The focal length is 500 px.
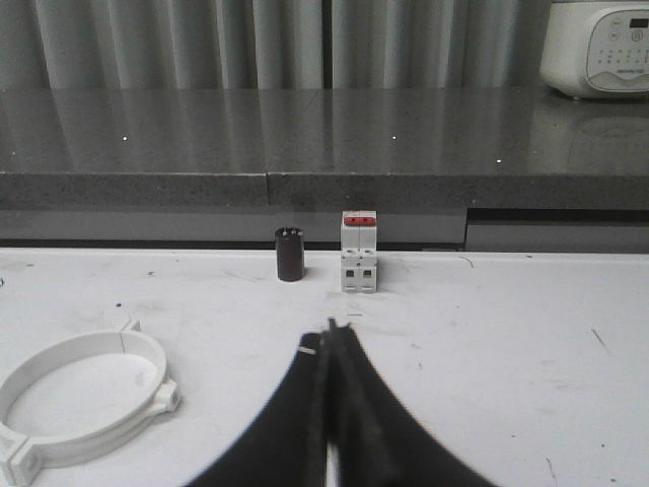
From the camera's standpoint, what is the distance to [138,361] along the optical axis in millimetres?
420

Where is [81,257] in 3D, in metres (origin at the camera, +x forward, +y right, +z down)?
(0.595, -0.284, 0.030)

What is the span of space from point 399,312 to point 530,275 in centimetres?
16.3

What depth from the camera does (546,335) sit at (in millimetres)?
438

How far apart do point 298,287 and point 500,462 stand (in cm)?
25.8

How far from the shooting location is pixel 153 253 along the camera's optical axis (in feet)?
1.966

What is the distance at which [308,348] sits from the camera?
103mm

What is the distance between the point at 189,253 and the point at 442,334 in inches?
12.34

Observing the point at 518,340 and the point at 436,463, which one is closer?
the point at 436,463

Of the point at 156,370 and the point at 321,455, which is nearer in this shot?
the point at 321,455

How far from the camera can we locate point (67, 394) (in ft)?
1.271

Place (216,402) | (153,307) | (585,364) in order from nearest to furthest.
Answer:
(216,402) → (585,364) → (153,307)

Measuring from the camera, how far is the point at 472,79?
1.162m

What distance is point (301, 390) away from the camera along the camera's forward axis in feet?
0.281

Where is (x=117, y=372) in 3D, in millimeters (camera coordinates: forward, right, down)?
(409, -166, 115)

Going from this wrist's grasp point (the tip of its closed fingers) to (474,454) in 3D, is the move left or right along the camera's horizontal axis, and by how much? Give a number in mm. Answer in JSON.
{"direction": "right", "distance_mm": 95}

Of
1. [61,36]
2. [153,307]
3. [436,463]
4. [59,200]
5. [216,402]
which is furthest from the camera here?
[61,36]

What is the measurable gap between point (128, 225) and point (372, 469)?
591 mm

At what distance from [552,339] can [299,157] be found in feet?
1.129

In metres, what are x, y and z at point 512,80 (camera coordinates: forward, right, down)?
(1.146, 0.435, -0.344)

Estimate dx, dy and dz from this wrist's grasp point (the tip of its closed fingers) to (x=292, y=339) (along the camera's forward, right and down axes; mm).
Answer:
(325, -29, 63)

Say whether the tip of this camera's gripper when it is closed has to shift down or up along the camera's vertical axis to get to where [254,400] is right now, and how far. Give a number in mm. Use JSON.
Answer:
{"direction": "down", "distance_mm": 94}

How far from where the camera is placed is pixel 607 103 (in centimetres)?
89.6

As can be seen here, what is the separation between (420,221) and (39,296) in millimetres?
418

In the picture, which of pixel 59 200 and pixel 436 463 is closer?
pixel 436 463

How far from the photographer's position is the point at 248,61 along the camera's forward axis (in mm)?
1166

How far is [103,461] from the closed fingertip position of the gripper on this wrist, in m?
0.284
